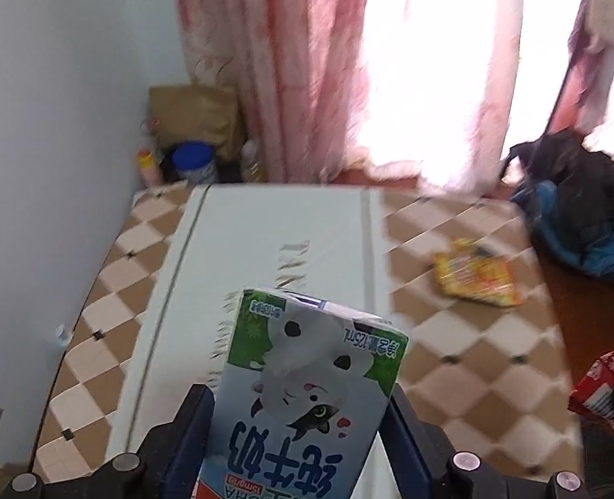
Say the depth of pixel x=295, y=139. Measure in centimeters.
94.2 centimeters
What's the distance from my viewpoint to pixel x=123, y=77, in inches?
34.8 inches
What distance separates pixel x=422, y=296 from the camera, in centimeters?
37.4 centimeters
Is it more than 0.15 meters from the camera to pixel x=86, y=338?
yep
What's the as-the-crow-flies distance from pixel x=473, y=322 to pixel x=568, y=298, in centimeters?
80.4 centimeters
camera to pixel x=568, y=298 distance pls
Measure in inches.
34.5 inches
